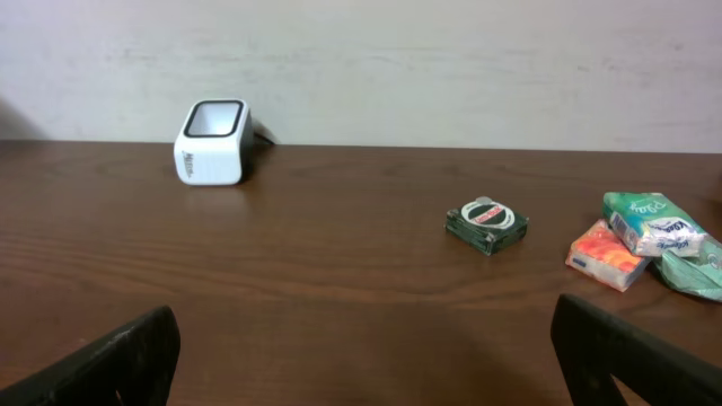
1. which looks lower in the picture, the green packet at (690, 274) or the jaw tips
the jaw tips
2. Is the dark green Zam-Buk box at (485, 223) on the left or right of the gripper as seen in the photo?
right
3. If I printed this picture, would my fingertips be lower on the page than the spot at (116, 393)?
no
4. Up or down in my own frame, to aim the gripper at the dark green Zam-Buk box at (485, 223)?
down
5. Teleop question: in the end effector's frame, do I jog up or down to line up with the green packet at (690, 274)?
down
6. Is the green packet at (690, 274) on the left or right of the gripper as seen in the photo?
right
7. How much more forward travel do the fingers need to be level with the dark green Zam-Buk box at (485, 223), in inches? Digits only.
10.6
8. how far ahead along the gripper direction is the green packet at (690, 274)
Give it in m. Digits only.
0.191
